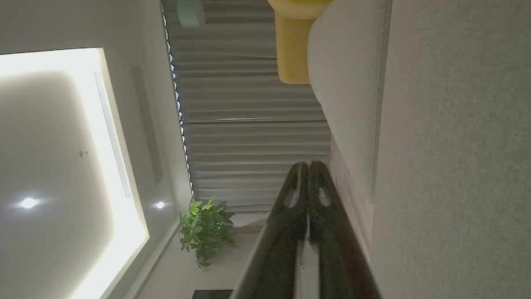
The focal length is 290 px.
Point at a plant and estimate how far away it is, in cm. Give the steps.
Position in the image: (206, 224)
Endpoints: (205, 205), (208, 265)
Size in pixels = √((208 - 205)² + (265 - 205)²) = 60 px
Real size ≈ 69.8 cm
Distance = focal length × real size / size in pixels = 290 × 69.8 / 60 = 337.4 cm
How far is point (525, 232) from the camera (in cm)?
14.9
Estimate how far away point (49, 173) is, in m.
2.229
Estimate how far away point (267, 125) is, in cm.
382.5
